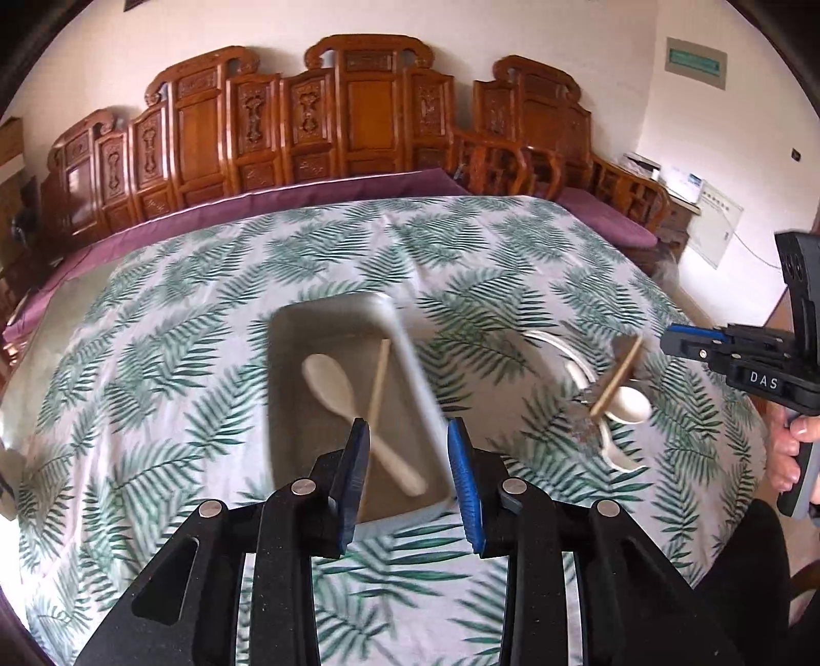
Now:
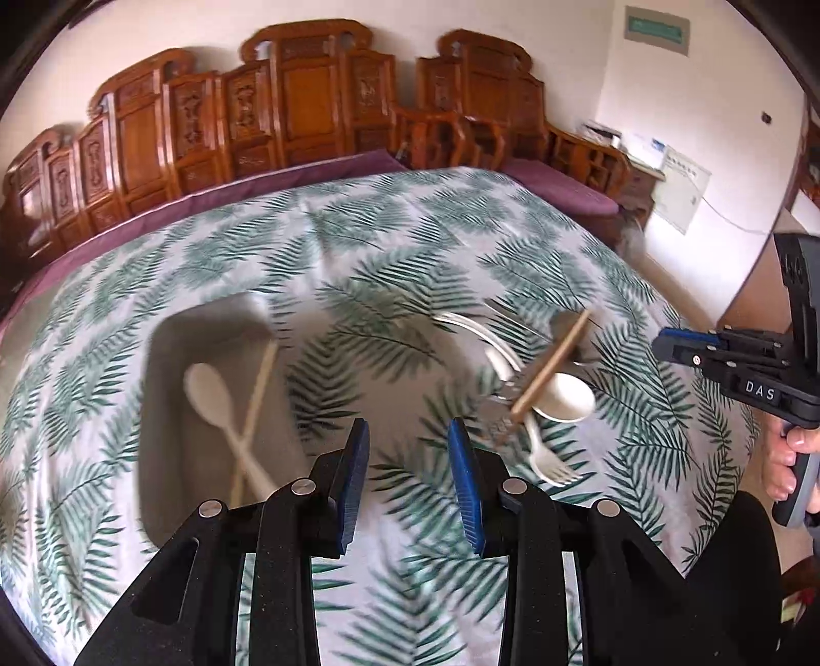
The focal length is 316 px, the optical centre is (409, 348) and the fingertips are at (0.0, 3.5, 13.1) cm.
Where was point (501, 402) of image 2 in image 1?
[584, 405]
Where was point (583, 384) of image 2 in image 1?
[642, 396]
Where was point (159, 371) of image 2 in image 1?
[276, 358]
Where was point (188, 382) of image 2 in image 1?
[308, 371]
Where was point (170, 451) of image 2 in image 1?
[282, 437]
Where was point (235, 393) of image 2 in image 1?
[355, 385]
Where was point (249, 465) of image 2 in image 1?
[381, 452]
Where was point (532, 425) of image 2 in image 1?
[604, 426]
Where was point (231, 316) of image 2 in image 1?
[350, 312]
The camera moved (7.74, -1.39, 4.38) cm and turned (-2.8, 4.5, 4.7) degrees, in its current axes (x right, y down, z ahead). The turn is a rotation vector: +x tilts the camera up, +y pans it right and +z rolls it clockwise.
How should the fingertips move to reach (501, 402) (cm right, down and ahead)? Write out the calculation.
In image 1: (584, 405)
Lens distortion: too large to triangulate
Estimated depth ≈ 24.1 cm
Right of the camera ≈ 7.4 cm
Down from the camera ≈ 4.3 cm
From the fingertips = (right, down, depth) - fingertips = (7.4, 4.3, 24.1) - (0.0, 3.5, 13.1) = (7.4, 0.8, 11.0) cm
If I closed now, would that point be between the fingertips? no
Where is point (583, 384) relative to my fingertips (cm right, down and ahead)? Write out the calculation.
In image 1: (642, 396)
Lens distortion: too large to triangulate
Estimated depth ≈ 24.6 cm
Right of the camera ≈ 15.3 cm
Down from the camera ≈ 3.2 cm
From the fingertips = (right, down, depth) - fingertips = (15.3, 3.2, 24.6) - (0.0, 3.5, 13.1) = (15.3, -0.3, 11.5) cm
If I closed now, would that point be between the fingertips? no
